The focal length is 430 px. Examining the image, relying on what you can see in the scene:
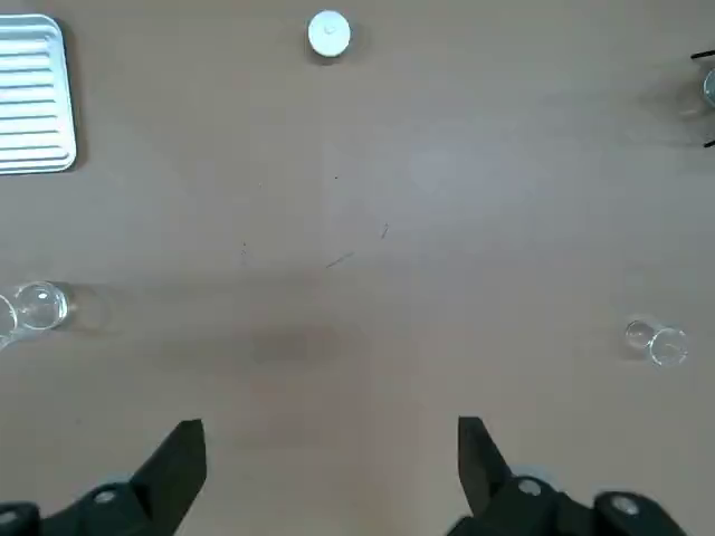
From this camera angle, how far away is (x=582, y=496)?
63.4 cm

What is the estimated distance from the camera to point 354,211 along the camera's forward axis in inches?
23.23

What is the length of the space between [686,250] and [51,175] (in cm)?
87.9

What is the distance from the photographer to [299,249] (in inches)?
23.51

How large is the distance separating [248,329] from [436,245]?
288 millimetres

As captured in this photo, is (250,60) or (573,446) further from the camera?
(573,446)

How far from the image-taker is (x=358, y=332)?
2.000 ft

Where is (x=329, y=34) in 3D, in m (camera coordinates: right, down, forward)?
(-0.037, -0.290, 0.528)

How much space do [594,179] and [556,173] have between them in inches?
2.07

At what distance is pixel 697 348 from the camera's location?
606mm

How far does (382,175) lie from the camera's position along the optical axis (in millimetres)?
584

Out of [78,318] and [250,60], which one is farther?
[78,318]

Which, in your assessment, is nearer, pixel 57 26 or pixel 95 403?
pixel 57 26

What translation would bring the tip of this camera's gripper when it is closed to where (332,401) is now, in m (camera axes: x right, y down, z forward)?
(-0.030, 0.135, 0.467)

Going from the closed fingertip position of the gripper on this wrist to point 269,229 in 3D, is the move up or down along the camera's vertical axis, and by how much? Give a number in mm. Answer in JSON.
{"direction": "up", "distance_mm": 110}

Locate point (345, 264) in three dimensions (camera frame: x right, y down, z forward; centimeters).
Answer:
(-1.8, -0.8, 59.9)

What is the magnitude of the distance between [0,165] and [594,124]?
2.641 ft

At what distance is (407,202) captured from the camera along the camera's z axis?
1.929 feet

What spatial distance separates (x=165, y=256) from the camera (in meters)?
0.60

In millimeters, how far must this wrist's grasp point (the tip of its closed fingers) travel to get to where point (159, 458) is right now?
61

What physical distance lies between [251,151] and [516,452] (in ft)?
1.87

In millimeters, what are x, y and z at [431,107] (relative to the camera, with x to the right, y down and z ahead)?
(97, -215, 573)

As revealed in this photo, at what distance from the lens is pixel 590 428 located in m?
0.62

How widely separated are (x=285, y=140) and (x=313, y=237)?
135 mm

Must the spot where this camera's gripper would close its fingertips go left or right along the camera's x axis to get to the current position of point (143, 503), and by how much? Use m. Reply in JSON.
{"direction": "left", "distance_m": 0.043}
